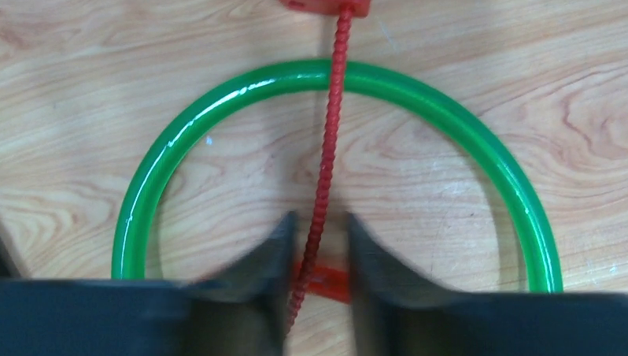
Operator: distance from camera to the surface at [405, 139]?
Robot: 14 cm
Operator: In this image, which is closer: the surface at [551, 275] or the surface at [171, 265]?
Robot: the surface at [551, 275]
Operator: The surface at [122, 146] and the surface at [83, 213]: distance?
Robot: 4 cm
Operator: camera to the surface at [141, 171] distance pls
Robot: 14 cm
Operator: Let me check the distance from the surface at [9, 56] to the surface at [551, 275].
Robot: 24 cm
